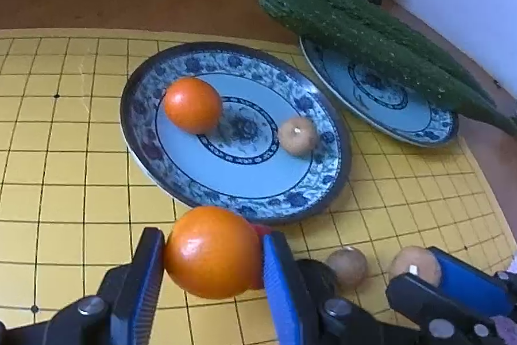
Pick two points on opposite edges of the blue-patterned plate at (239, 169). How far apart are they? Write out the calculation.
Actual size ~ 14.7 cm
Edges: (120, 102), (350, 159)
Size in the image = sqrt((350 - 120)**2 + (159 - 102)**2) = 237 px
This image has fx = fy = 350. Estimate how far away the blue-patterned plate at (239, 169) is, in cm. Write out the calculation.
Distance from the camera = focal length * actual size / size in the image = 350 * 14.7 / 237 = 21.7 cm
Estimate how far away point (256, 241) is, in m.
0.118
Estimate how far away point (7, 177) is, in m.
0.169
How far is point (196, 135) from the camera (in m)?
0.212
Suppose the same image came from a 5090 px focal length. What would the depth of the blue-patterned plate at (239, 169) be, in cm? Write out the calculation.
Distance from the camera = focal length * actual size / size in the image = 5090 * 14.7 / 237 = 315.7 cm
